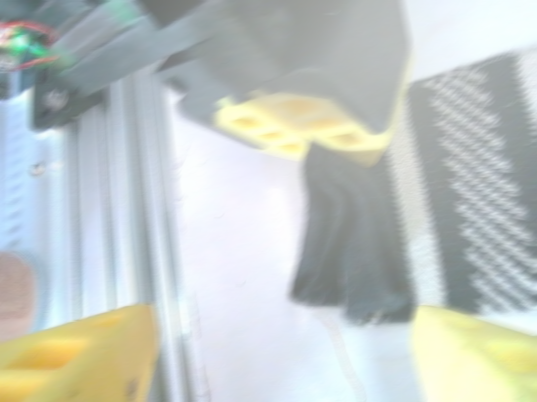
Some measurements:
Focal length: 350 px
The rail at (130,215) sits 13.7 cm from the gripper's fingertips.
